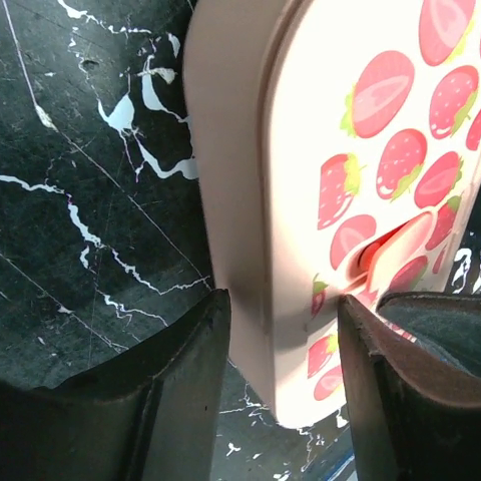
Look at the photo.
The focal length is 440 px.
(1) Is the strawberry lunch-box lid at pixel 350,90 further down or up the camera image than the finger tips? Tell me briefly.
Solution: In the camera image, the strawberry lunch-box lid at pixel 350,90 appears further up.
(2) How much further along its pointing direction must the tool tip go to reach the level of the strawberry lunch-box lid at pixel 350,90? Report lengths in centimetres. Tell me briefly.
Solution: Approximately 0.6 centimeters.
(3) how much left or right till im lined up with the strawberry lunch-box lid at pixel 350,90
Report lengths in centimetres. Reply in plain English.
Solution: Roughly 1.6 centimeters to the right for the strawberry lunch-box lid at pixel 350,90.
